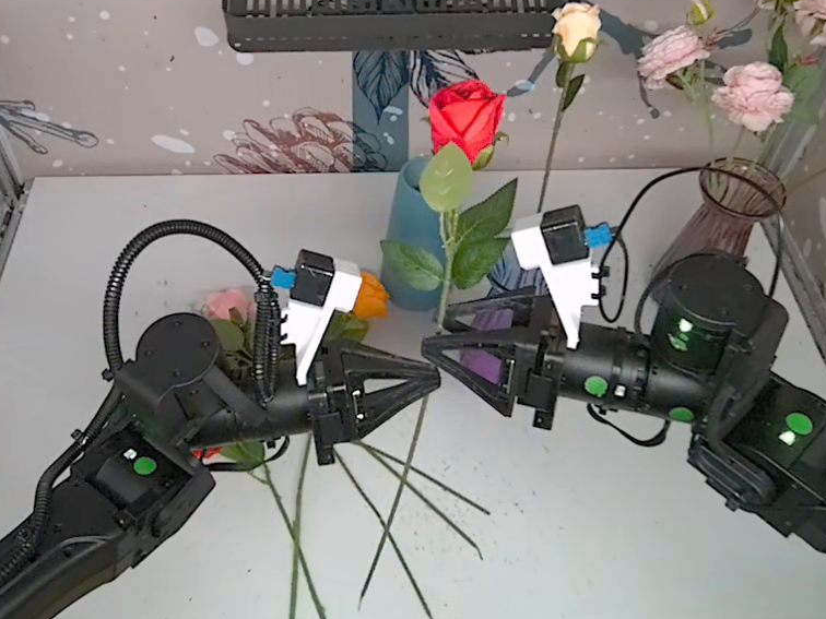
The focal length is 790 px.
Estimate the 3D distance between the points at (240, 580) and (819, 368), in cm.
77.8
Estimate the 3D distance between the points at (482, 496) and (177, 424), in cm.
48.5
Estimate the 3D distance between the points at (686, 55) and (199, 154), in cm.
72.9
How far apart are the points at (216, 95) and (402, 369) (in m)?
0.712
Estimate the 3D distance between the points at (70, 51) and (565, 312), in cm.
84.1
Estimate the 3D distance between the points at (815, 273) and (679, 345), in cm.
82.5
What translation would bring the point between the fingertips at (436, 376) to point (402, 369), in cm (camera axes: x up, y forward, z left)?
0.7, -1.4, 2.7
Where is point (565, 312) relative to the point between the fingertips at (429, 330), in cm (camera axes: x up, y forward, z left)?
1.9, -6.2, -8.7
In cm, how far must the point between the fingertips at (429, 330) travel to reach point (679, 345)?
18.2
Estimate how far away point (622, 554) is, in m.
0.872
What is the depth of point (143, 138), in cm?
124.9
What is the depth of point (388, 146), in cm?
126.0
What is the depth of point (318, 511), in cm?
90.2
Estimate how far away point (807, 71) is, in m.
0.887
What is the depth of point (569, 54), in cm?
79.8
